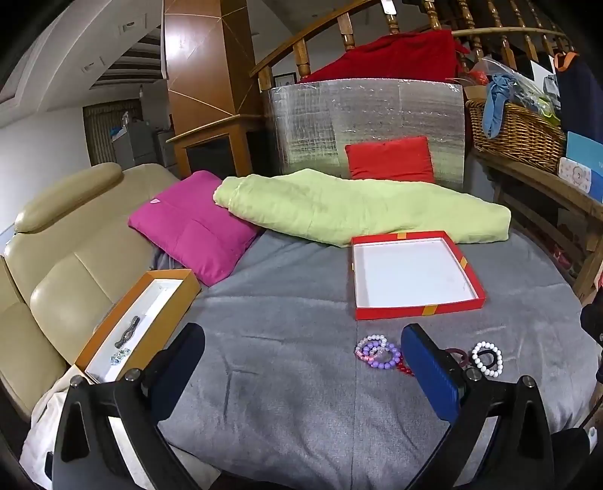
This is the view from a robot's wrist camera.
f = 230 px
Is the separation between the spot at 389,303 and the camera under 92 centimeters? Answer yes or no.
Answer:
Yes.
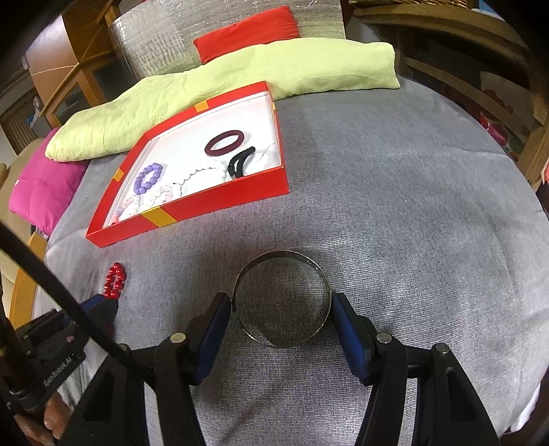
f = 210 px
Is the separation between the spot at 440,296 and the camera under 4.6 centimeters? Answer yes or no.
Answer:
No.
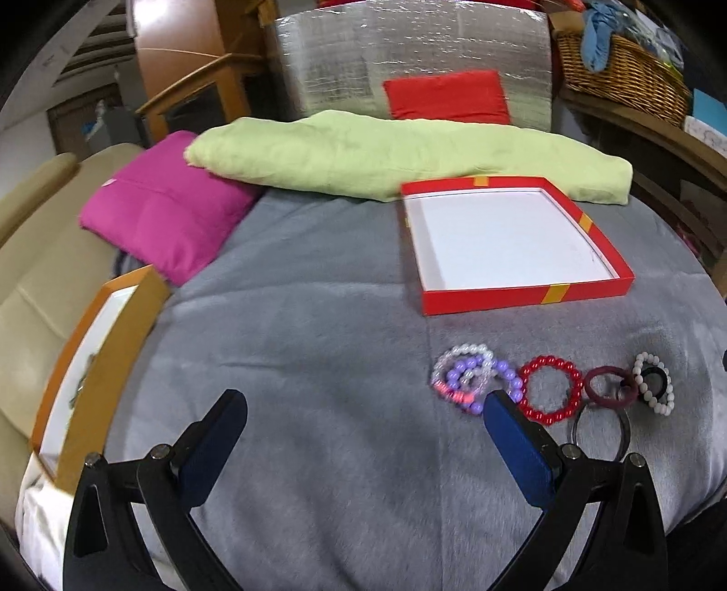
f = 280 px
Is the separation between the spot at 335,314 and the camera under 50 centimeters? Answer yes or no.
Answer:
Yes.
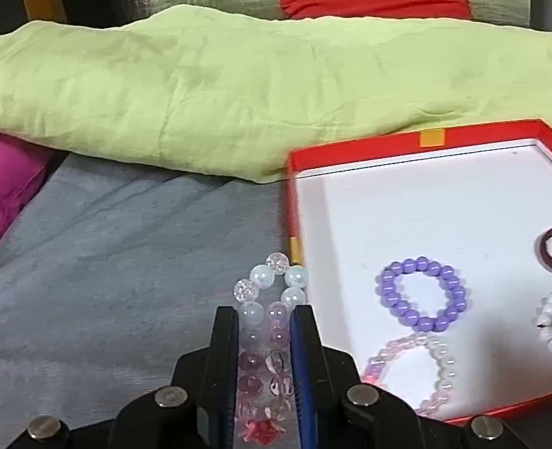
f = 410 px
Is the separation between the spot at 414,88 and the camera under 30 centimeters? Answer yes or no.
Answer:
No.
